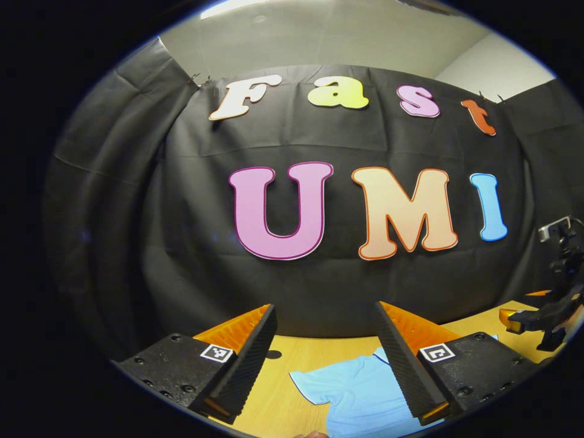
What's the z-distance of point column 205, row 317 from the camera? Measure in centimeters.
53.6 centimeters.

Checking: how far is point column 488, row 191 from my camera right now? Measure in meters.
0.403 meters.

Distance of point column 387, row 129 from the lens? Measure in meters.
0.530 meters.

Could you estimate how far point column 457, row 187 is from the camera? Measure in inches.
17.6 inches.

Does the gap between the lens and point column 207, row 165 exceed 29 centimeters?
Yes.

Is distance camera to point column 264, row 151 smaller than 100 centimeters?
Yes.

